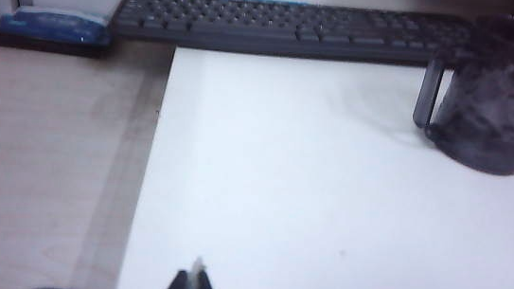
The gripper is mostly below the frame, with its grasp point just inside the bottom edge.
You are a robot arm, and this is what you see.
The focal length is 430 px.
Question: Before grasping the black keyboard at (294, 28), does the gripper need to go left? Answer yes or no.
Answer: no

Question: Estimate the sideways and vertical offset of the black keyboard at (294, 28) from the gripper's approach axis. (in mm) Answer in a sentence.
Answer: The alignment correction needed for the black keyboard at (294, 28) in the gripper's frame is 70mm to the right and 68mm down.

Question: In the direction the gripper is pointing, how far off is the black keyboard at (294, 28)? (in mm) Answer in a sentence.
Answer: Ignoring sideways offset, the black keyboard at (294, 28) is ahead of the fingertips along the approach axis by 390mm.

